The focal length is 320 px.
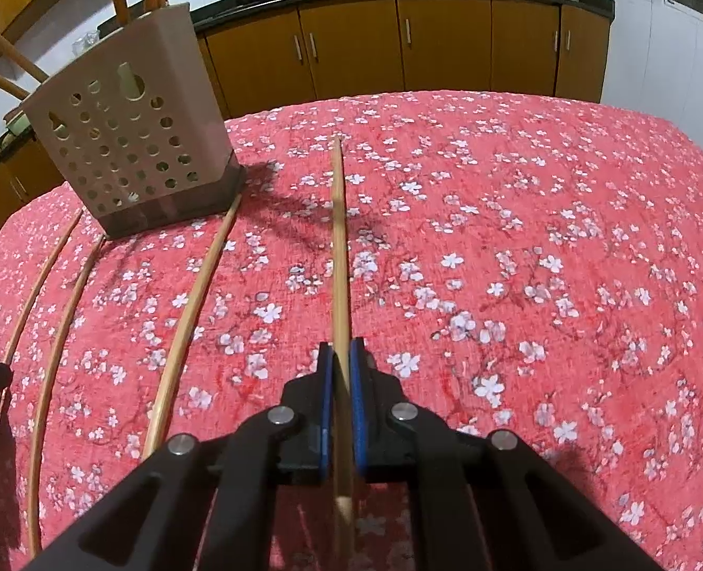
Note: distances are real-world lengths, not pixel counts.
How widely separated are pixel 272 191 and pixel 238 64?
1203 millimetres

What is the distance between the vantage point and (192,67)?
14.7cm

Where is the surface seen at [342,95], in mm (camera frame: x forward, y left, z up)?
(1188, 35, 795)

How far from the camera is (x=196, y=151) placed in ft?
0.564

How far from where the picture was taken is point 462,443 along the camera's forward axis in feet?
0.238

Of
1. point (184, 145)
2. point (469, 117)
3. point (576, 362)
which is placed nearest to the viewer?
point (576, 362)

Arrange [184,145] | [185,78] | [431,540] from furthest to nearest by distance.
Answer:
1. [184,145]
2. [185,78]
3. [431,540]

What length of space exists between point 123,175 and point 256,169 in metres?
0.106

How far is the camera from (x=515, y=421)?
4.14 inches

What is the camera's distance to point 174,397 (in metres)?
0.127

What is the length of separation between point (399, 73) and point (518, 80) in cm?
59.6

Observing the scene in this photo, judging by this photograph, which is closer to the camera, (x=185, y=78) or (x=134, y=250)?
(x=185, y=78)

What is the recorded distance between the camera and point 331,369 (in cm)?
10.3

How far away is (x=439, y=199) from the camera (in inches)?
7.38

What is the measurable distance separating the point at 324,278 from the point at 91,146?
0.182 m

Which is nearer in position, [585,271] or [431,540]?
[431,540]

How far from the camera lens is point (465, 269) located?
5.99 inches

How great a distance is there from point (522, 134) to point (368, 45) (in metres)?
1.133

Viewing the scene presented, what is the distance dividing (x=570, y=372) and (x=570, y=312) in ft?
0.102

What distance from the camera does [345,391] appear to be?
0.116 metres

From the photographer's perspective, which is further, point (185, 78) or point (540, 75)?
point (540, 75)

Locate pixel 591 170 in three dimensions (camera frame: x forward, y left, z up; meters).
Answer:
(0.197, -0.197, 0.091)

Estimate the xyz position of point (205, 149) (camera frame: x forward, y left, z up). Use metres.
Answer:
(0.173, 0.091, 0.084)
